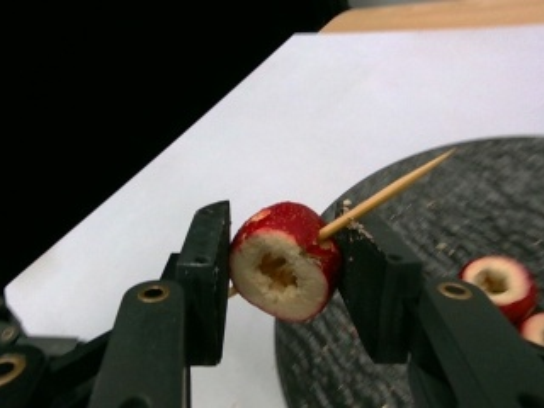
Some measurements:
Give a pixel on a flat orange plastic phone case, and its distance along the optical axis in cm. I don't see a flat orange plastic phone case.
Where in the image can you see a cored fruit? (x=284, y=259)
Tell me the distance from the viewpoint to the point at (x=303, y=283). ~8.9cm
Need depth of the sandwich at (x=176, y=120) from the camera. I don't see the sandwich anywhere in the frame.
